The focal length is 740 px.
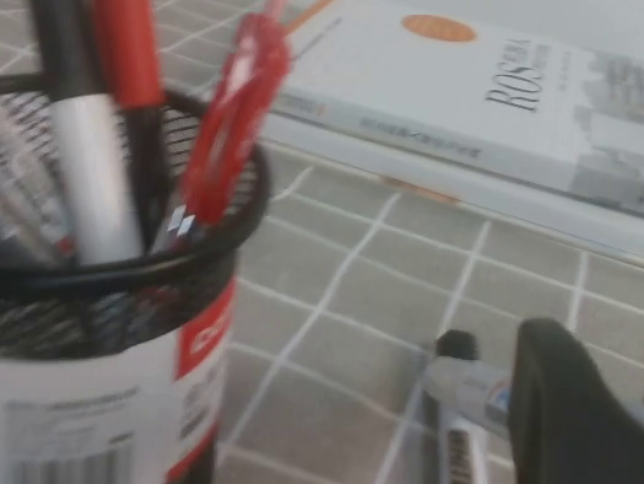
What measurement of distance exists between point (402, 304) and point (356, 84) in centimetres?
14.6

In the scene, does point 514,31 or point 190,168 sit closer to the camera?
point 190,168

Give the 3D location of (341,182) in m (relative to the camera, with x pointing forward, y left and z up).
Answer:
(0.383, -0.010, 0.031)

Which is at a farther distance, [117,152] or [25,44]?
[25,44]

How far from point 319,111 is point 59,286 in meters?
0.266

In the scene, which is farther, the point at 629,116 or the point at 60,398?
the point at 629,116

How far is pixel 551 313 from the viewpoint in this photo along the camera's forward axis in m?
0.316

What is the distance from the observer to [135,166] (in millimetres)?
195

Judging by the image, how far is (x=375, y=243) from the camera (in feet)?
1.113

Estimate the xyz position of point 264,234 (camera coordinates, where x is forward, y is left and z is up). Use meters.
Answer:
(0.331, 0.026, 0.004)

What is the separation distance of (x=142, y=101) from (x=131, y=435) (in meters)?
0.084

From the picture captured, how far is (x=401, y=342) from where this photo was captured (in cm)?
28.5

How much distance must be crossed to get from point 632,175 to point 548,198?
39 mm

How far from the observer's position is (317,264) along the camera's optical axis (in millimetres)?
318

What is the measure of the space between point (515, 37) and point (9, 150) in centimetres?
39.9

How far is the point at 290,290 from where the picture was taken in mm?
300

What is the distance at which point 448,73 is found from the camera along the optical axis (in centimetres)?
42.8

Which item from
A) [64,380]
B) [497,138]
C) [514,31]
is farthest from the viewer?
[514,31]

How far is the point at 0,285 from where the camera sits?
0.133 meters

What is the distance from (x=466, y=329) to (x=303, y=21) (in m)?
0.252

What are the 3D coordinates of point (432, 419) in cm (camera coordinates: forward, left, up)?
(25.3, -3.8, -6.1)

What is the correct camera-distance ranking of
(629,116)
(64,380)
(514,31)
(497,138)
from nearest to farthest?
1. (64,380)
2. (497,138)
3. (629,116)
4. (514,31)

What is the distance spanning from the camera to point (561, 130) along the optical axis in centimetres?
38.3
